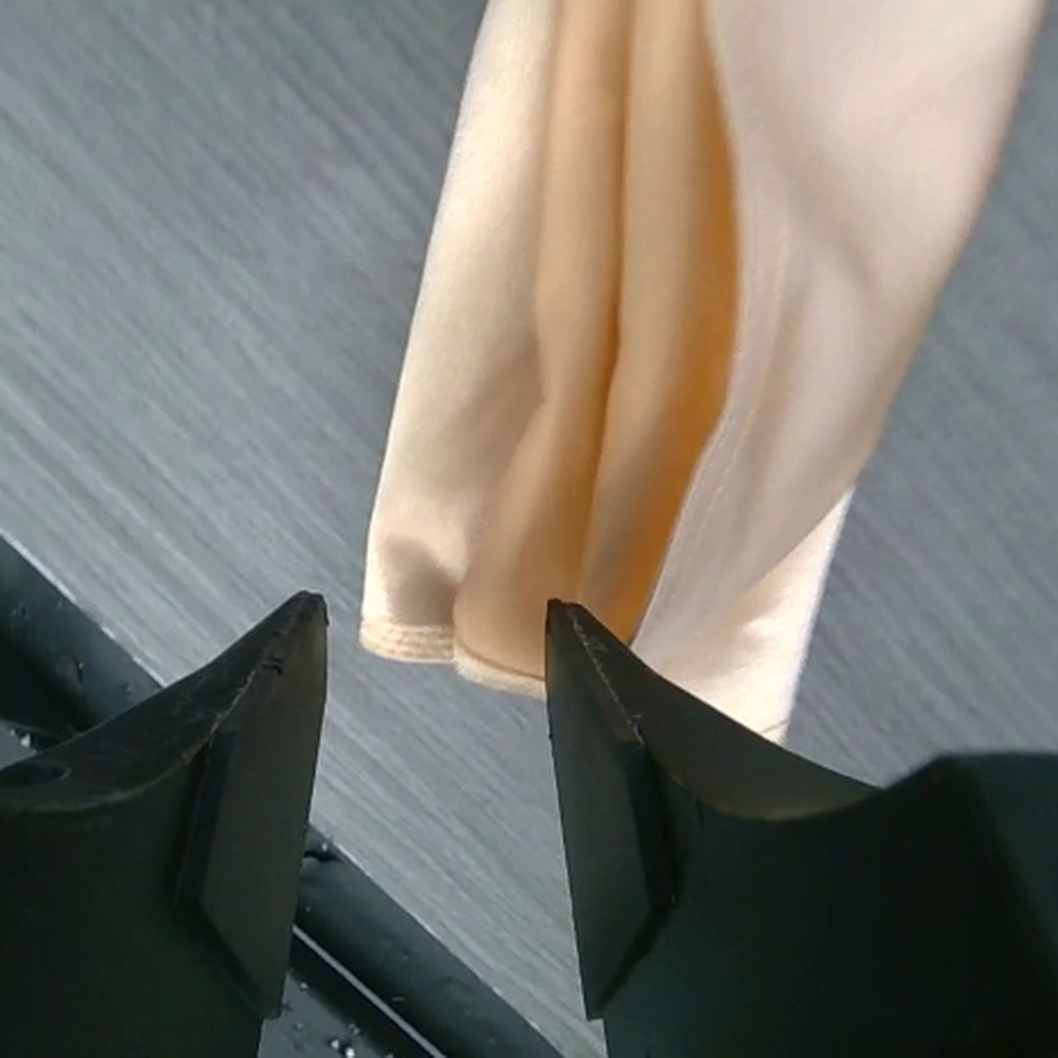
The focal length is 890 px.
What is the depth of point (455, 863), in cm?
22.6
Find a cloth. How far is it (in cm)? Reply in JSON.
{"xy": [720, 173], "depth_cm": 14.7}
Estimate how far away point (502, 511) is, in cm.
16.7
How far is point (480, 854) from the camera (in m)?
0.224
